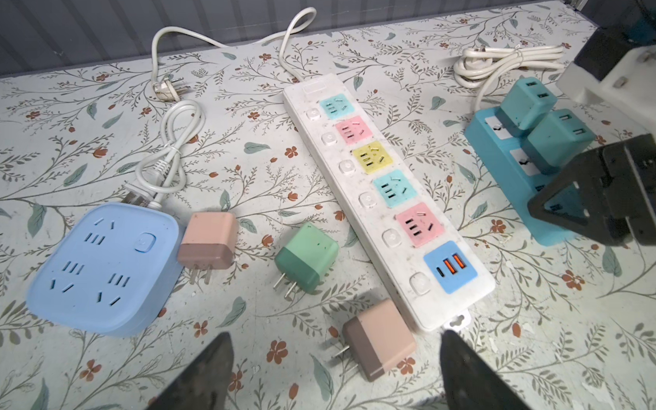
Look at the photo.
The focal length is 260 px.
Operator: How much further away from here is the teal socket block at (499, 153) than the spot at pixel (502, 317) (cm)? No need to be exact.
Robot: about 5 cm
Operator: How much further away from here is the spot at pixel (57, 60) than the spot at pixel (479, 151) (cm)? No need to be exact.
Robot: about 12 cm
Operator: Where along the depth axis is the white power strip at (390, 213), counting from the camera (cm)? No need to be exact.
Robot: about 25 cm
